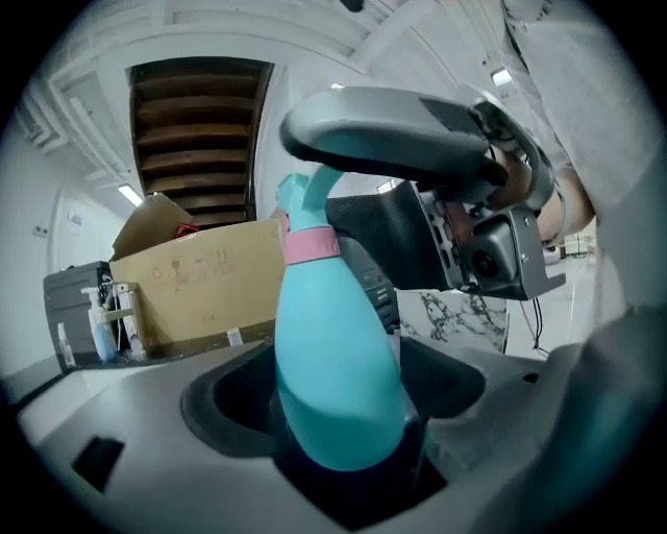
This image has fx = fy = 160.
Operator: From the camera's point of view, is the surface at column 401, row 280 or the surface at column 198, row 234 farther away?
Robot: the surface at column 198, row 234
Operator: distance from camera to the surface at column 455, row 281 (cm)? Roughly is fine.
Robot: roughly 10 centimeters
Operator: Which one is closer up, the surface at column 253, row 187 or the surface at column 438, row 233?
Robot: the surface at column 438, row 233
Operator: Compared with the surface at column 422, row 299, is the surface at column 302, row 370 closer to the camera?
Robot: yes
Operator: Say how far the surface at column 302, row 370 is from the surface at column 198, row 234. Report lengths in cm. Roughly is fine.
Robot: roughly 42 centimeters
